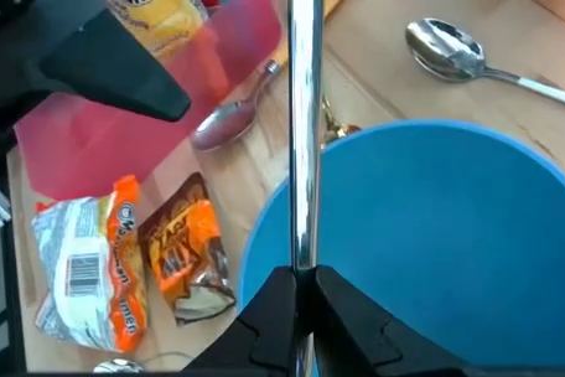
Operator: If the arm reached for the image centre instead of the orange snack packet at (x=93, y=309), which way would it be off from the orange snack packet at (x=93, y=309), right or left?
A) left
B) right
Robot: B)
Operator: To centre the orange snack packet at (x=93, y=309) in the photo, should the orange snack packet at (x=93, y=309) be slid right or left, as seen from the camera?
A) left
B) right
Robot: B)
